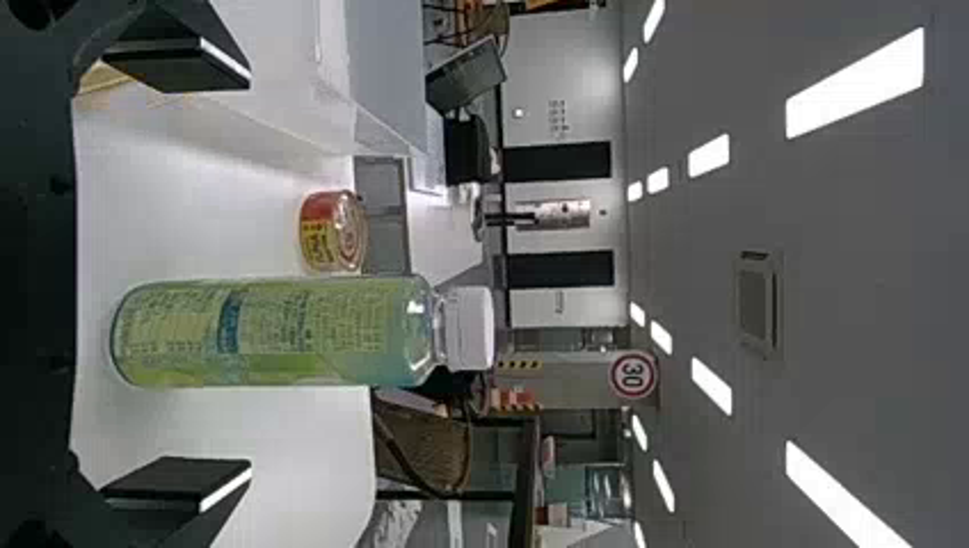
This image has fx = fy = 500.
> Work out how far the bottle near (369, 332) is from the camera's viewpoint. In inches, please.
Somewhere near 8.6 in.
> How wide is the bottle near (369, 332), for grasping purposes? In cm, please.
Something like 4.8 cm.
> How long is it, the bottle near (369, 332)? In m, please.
Roughly 0.181 m.
